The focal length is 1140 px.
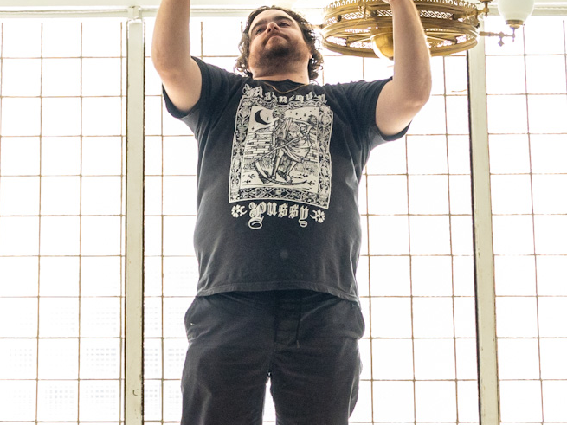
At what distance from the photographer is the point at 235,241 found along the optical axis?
2695 mm

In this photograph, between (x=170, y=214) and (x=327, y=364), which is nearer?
(x=327, y=364)

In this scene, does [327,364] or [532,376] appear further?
[532,376]

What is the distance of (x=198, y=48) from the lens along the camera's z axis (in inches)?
233

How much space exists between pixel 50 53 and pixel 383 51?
9.73 feet

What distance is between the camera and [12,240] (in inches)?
223

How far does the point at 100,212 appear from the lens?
223 inches

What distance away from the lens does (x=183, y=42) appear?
2.63 metres

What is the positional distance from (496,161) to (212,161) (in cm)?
329

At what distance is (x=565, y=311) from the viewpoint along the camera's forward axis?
5.85 m

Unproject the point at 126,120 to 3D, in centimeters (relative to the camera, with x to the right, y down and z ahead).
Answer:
(-79, -46, 564)

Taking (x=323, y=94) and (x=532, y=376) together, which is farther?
(x=532, y=376)

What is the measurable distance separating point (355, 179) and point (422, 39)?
39 centimetres

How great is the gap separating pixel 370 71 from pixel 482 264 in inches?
49.6

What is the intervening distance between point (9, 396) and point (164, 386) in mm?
778

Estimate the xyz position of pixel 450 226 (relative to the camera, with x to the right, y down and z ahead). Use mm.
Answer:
(825, 66, 5796)

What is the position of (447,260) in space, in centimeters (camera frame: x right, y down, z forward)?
(80, 23, 577)

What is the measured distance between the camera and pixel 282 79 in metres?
2.92

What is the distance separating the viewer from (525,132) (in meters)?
5.91

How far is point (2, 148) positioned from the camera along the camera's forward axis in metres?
5.74

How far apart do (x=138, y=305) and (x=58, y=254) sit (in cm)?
51
